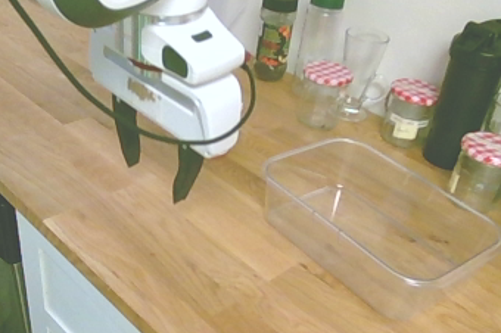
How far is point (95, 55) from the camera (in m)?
0.634
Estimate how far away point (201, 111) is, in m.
0.540
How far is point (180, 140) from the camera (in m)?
0.602
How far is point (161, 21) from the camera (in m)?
0.513
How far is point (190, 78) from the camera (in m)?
0.514
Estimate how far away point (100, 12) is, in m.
0.434
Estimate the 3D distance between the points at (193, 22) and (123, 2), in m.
0.104
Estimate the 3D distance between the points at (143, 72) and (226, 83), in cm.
10.0
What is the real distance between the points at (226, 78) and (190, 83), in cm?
3.6
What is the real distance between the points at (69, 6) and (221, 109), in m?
0.169
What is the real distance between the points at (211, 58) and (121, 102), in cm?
17.1
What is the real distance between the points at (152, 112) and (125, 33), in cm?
9.5
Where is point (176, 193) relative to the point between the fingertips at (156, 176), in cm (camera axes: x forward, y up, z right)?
-3.3, -2.2, 2.5
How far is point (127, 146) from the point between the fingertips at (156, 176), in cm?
4.9
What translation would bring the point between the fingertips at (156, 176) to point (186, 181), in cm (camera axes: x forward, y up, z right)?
-4.5, -1.0, 3.7
